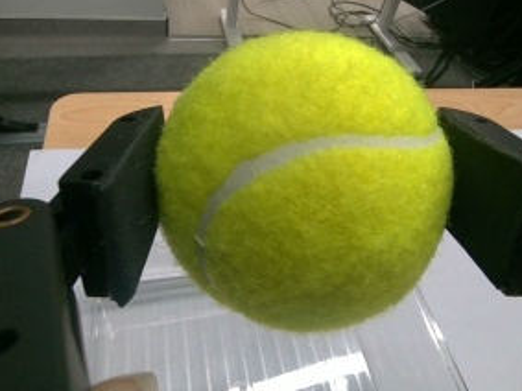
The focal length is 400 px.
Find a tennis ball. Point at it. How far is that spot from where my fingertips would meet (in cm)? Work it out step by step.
Where the fingertips would meet: at (290, 152), depth ≈ 10.8 cm
Tennis ball: at (303, 157), depth ≈ 7.6 cm
Forward = object depth − fingertip depth = 7.6 − 10.8 = -3.2 cm
Right of the fingertips ≈ 0.1 cm
Down from the fingertips ≈ 0.2 cm
Total distance = √(forward² + right² + down²) = √((-3.2)² + 0.1² + 0.2²) = 3.2 cm
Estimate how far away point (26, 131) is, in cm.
120.7
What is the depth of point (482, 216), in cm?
9.1
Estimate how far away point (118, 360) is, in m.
0.208
